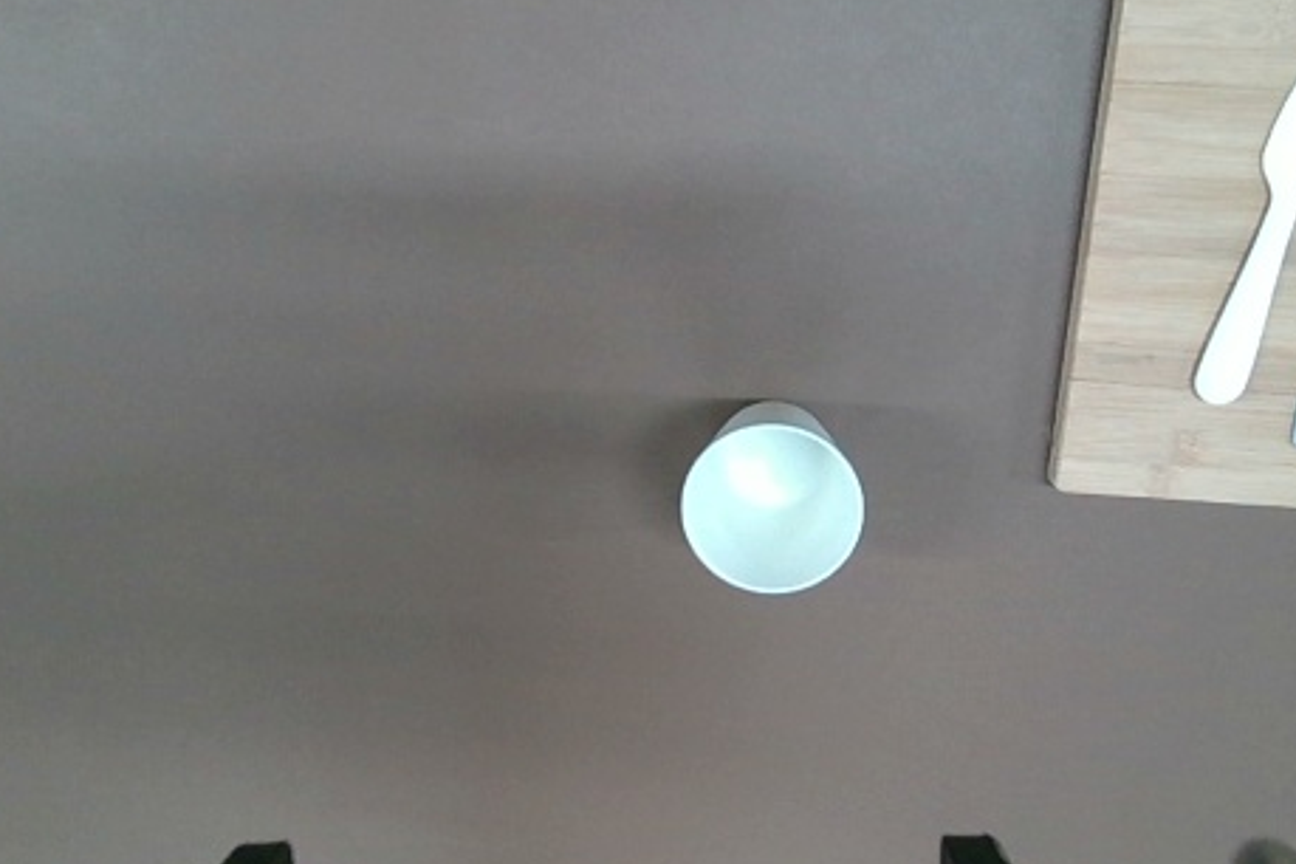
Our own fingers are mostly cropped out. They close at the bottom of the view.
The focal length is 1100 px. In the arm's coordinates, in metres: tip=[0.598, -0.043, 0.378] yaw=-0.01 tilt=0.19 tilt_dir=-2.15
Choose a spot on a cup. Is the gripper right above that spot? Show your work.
Cup: pixel (775, 501)
Where the gripper would land: (741, 362)
Gap right in the image ≈ 0.017 m
Gap up in the image ≈ -0.061 m
Image right, in the arm's axes = (cos(yaw), sin(yaw)) = (cos(-0.01), sin(-0.01)) = (1.000, -0.010)
Image up, in the arm's axes = (-sin(yaw), cos(yaw)) = (0.010, 1.000)
Move = gap right · image right + gap up · image up = 0.017 · (1.000, -0.010) + (-0.061) · (0.010, 1.000) = (0.016, -0.061) m
Goal = tip + move = (0.598, -0.043) + (0.016, -0.061) = (0.614, -0.104) m
Distance to move = √(0.016² + (-0.061)²) = 0.063 m
Lined up (within 0.02 m)? 0.063 ≥ 0.02, so no
